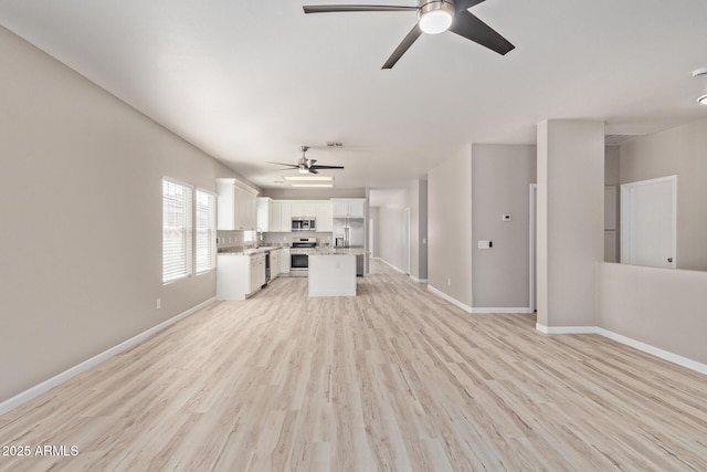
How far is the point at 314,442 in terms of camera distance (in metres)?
2.03

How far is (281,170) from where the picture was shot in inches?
293

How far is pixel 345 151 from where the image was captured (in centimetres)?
586

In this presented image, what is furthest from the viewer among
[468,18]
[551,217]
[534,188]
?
[534,188]

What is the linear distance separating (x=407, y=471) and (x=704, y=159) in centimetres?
545

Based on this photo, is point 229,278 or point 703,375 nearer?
point 703,375

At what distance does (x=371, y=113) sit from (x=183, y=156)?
3123mm

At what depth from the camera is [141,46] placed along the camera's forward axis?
8.46 ft

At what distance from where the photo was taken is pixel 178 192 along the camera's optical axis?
16.6ft

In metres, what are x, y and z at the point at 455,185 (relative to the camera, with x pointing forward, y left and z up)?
(6.08, -1.89, 0.94)

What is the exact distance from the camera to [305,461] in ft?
6.11

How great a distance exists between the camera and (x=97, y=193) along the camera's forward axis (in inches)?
129

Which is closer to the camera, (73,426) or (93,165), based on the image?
(73,426)

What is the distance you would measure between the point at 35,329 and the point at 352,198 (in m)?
8.22

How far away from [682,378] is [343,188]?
27.9 feet

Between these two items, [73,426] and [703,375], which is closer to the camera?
[73,426]

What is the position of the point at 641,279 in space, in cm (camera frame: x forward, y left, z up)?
(379, -332, -50)

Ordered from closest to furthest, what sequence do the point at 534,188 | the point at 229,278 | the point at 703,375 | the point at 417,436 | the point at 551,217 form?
the point at 417,436
the point at 703,375
the point at 551,217
the point at 534,188
the point at 229,278

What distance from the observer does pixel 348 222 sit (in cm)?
1000

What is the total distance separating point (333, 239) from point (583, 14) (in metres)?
8.40

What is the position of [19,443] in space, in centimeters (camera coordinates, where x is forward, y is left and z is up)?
(201, 204, -127)

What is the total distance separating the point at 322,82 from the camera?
10.4ft

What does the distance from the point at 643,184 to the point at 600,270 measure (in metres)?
1.95
